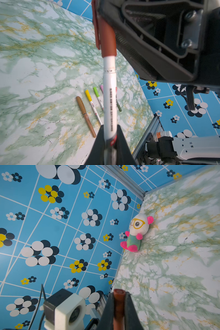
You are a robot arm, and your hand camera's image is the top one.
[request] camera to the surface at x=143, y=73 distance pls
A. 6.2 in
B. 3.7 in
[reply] B
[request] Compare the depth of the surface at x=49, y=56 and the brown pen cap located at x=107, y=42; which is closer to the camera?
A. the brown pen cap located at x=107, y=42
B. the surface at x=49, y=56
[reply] A
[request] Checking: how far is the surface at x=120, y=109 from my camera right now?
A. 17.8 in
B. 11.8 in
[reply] A
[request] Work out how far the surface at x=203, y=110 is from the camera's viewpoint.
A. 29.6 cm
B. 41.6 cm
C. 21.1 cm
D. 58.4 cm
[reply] D
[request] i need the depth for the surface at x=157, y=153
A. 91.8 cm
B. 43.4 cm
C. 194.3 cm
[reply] B
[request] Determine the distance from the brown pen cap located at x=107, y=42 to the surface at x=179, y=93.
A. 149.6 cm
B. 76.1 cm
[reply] B
